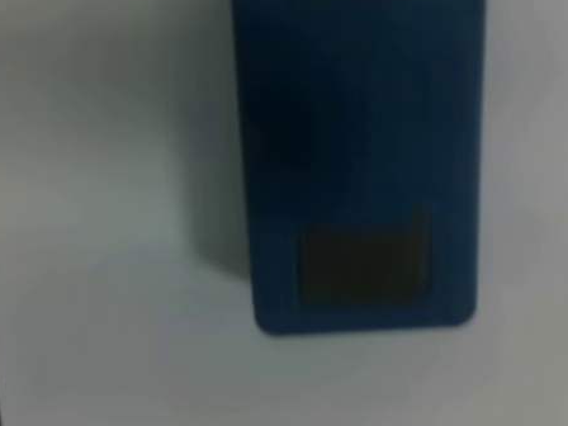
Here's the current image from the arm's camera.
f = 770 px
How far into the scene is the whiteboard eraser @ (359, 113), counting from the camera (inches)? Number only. 6.3
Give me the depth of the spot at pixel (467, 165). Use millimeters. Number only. 164
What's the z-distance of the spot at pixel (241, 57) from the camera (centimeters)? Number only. 15.5
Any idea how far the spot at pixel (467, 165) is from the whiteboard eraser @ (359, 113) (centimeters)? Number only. 2.6
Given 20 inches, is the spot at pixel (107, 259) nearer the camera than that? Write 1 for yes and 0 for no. 1
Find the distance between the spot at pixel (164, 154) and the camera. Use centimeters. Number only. 18.3
